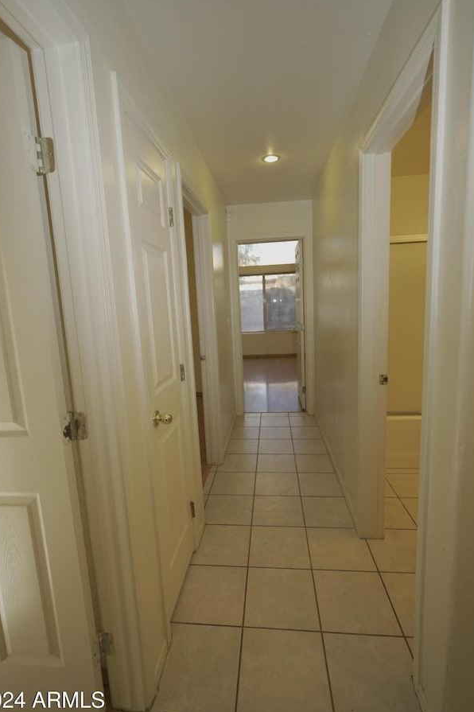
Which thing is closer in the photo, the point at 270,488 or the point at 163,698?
the point at 163,698

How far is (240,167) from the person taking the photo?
2.78 meters

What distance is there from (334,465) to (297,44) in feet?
8.64

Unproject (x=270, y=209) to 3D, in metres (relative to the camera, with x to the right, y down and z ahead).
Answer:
(0.38, -1.64, 3.85)

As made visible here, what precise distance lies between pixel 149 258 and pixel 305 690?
1.71m

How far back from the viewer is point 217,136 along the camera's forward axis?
87.8 inches

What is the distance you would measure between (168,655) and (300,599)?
620 millimetres

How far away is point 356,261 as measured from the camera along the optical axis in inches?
73.9

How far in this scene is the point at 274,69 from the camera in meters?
1.61

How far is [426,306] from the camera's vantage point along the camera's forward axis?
1.07 metres

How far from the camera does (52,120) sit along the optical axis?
2.93 ft

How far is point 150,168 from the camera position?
1424 millimetres

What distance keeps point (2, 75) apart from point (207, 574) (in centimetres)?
210

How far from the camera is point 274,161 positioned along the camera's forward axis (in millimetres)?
2718

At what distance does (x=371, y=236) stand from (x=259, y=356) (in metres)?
6.62

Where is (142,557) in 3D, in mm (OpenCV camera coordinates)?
(-330, 702, 1201)

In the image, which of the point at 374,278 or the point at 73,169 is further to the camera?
the point at 374,278

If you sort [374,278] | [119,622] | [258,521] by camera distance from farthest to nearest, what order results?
[258,521], [374,278], [119,622]

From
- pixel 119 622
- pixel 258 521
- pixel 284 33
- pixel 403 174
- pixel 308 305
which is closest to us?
pixel 119 622

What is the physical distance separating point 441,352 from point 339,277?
58.9 inches

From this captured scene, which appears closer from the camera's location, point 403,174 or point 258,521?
point 258,521

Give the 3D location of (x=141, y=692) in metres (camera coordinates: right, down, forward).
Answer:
(-0.33, 1.15, 1.18)

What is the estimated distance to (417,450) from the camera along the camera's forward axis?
2820 mm
